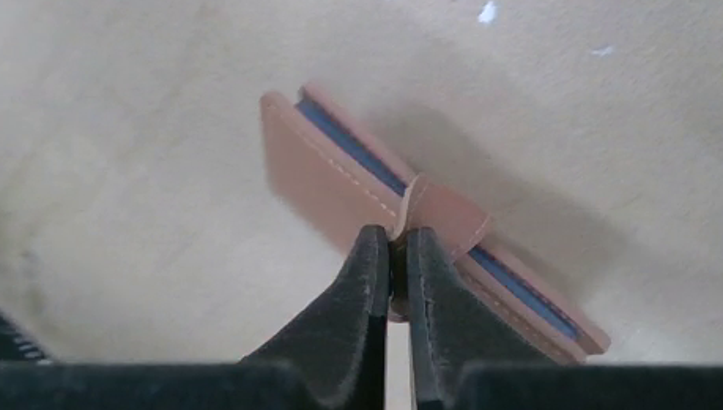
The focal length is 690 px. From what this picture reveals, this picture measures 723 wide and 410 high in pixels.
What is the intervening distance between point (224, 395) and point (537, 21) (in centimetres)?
19.0

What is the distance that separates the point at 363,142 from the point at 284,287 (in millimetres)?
75

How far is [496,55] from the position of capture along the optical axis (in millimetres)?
210

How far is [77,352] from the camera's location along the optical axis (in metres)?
0.317

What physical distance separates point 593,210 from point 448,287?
4.65 inches

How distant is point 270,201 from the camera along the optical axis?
0.840ft

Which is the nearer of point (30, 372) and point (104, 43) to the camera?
point (30, 372)

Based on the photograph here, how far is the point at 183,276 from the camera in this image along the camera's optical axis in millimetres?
282

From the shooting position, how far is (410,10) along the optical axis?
21.8cm

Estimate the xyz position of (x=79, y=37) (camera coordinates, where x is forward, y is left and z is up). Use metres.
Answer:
(0.279, 0.113, 0.068)

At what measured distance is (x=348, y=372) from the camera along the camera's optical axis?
74 mm

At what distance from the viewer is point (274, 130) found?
21.8 centimetres

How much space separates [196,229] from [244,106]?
0.055 metres

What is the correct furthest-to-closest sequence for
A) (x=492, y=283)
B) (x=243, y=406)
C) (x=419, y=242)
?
(x=492, y=283) > (x=419, y=242) > (x=243, y=406)

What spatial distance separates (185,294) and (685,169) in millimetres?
194

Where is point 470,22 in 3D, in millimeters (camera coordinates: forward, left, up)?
(211, -34, 57)

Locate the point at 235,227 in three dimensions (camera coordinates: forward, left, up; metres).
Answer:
(0.266, 0.047, -0.008)

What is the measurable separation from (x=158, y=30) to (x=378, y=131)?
0.097 meters

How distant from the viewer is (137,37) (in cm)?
26.6

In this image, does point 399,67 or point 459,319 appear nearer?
point 459,319

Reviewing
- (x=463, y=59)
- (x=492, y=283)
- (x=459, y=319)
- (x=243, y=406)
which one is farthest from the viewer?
(x=463, y=59)

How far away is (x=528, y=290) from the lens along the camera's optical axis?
0.195 meters
